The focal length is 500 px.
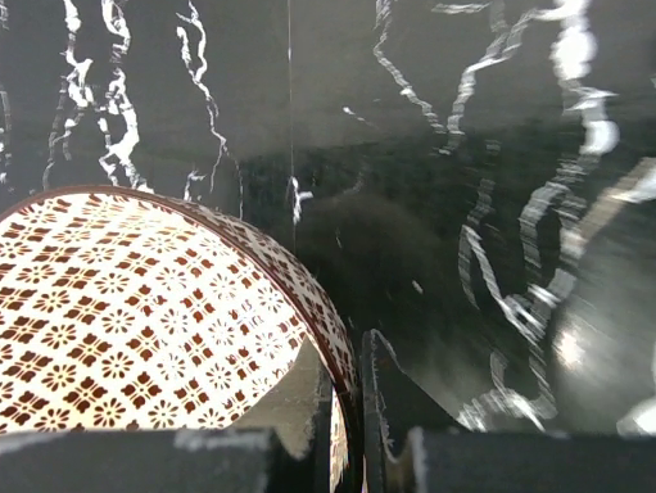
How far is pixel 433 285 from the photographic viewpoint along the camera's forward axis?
17.2 centimetres

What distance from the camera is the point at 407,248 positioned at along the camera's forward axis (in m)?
0.175

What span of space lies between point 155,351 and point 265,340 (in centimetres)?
4.0

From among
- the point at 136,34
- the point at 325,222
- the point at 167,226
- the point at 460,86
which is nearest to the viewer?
the point at 167,226

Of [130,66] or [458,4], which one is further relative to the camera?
[130,66]

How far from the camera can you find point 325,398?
0.095 metres

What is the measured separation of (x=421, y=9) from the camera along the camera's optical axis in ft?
0.546

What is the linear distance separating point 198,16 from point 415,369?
0.509 feet

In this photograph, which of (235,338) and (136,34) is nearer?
(235,338)

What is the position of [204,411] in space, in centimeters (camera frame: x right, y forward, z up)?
(-4.2, 17.2, -5.7)

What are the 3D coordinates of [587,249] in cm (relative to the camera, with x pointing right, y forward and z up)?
(8.1, 15.3, -0.1)

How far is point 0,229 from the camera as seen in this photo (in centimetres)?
12.7

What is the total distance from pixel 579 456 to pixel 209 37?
0.653 ft

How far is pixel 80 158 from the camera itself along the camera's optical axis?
22.5 centimetres

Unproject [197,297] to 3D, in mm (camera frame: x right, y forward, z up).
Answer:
(-42, 163, -16)

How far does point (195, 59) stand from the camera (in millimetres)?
200

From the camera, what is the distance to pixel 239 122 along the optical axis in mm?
195

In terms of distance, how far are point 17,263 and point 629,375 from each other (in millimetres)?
183

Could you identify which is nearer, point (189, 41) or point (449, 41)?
point (449, 41)

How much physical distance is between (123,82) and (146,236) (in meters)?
0.098

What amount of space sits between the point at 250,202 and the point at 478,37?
0.098 meters

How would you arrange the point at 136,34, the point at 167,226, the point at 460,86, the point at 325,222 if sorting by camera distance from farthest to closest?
the point at 136,34 > the point at 325,222 > the point at 460,86 > the point at 167,226

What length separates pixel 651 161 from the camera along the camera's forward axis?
0.145 metres
